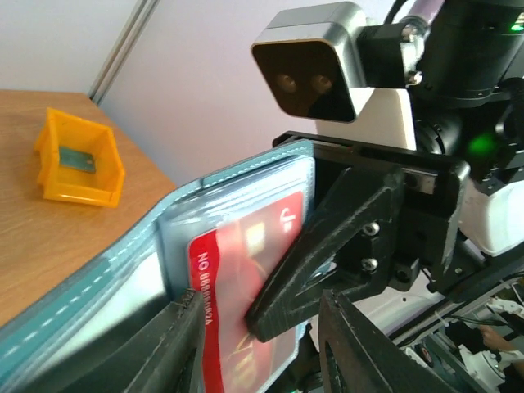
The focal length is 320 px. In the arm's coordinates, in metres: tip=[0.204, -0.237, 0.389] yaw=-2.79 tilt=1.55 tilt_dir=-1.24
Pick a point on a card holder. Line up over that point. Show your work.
Card holder: pixel (50, 332)
Spot straight below the gripper: (220, 344)
Offset right in the image ≈ -0.046 m
Offset up in the image ≈ -0.023 m, after correcting for the viewing angle (in raw pixels, the point is above the landing spot)
Image right, in the arm's axes = (cos(yaw), sin(yaw)) = (cos(-2.79), sin(-2.79)) = (-0.939, -0.344)
Image up, in the arm's axes = (-sin(yaw), cos(yaw)) = (0.344, -0.939)
Move = offset right × image right + offset up × image up = -0.046 × (-0.939, -0.344) + (-0.023) × (0.344, -0.939) = (0.035, 0.037) m
New position = tip + move = (0.204, -0.237) + (0.035, 0.037) = (0.239, -0.200) m
Distance to move = √(0.035² + 0.037²) = 0.051 m
Already lined up (within 0.02 m)? 0.051 ≥ 0.02, so no
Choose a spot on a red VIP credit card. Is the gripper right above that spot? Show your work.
Red VIP credit card: pixel (233, 258)
Spot straight below the gripper: (220, 344)
Offset right in the image ≈ -0.013 m, after correcting for the viewing angle (in raw pixels, the point is right of the landing spot)
Offset up in the image ≈ 0.012 m
Image right, in the arm's axes = (cos(yaw), sin(yaw)) = (cos(-2.79), sin(-2.79)) = (-0.939, -0.344)
Image up, in the arm's axes = (-sin(yaw), cos(yaw)) = (0.344, -0.939)
Move = offset right × image right + offset up × image up = -0.013 × (-0.939, -0.344) + 0.012 × (0.344, -0.939) = (0.016, -0.007) m
New position = tip + move = (0.204, -0.237) + (0.016, -0.007) = (0.220, -0.244) m
Distance to move = √(0.016² + (-0.007)²) = 0.017 m
Lined up (within 0.02 m)? 0.017 < 0.02, so yes
